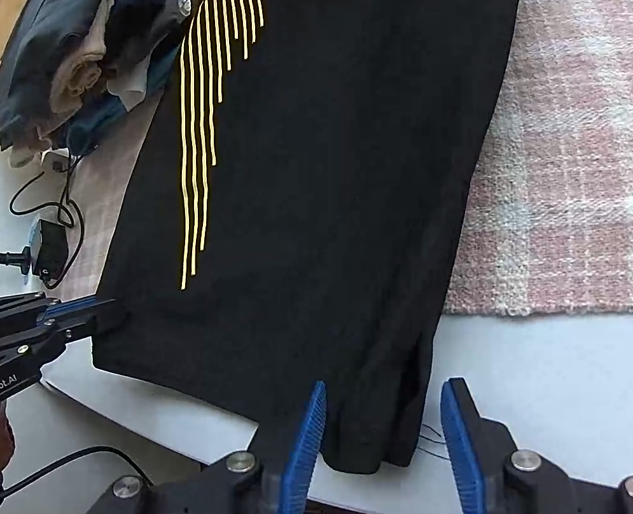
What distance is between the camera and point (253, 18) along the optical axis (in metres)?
0.22

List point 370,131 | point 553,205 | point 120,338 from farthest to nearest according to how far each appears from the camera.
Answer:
point 120,338 > point 370,131 > point 553,205

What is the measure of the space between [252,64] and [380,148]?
4.34 inches

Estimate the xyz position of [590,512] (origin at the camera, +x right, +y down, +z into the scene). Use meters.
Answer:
(0.054, 0.052, 0.052)

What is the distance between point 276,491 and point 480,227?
4.94 inches

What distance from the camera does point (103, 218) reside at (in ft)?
1.07

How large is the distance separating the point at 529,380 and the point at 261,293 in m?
0.13

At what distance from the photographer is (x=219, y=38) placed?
22.7 cm

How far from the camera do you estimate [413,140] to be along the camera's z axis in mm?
156

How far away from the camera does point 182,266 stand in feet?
0.69

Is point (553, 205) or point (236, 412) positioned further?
point (236, 412)

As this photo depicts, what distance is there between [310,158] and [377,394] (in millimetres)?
113

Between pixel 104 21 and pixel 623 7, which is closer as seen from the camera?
pixel 623 7

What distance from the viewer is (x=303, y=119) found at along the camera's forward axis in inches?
7.52

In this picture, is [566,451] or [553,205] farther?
[553,205]

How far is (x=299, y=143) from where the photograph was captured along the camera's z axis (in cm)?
19.0

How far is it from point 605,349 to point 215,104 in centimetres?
23.6

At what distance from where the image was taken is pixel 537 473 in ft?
0.20

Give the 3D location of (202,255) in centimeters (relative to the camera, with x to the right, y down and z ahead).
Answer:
(-6.2, -0.1, 20.6)

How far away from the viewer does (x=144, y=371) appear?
0.689 ft

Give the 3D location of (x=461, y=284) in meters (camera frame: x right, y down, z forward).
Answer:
(0.058, 0.011, 0.149)

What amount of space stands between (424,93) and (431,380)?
0.12 m

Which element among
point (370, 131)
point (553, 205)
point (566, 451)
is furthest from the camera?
point (370, 131)
